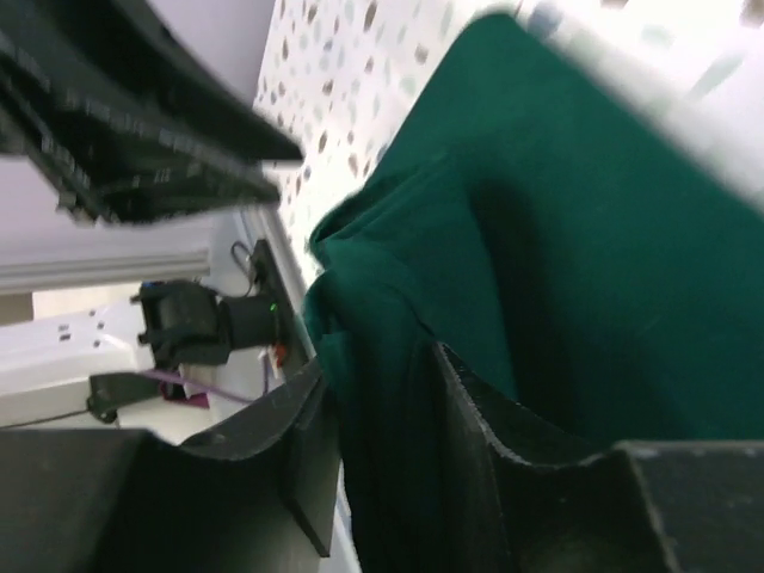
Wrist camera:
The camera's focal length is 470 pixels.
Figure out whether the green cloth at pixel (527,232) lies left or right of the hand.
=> right
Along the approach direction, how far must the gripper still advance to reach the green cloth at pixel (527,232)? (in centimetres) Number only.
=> 5.1
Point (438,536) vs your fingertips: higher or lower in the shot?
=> lower
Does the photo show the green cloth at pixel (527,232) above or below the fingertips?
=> above
